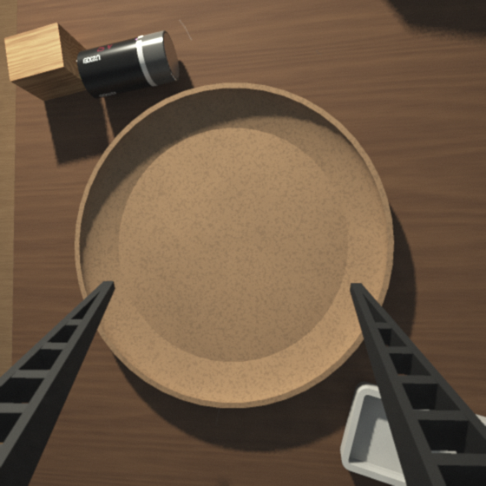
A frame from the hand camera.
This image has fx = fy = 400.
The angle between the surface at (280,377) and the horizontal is 29 deg.
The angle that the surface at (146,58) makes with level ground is 23 deg.
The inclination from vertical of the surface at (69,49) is 0 deg.
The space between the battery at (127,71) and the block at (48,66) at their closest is 0.5 cm.
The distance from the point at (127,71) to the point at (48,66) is 4.4 cm.
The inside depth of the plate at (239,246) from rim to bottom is 1.1 cm.
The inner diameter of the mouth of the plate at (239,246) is 16.6 cm.
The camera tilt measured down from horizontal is 80 deg.
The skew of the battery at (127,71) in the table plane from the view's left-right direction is 8 deg.
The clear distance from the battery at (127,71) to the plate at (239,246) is 1.0 cm.
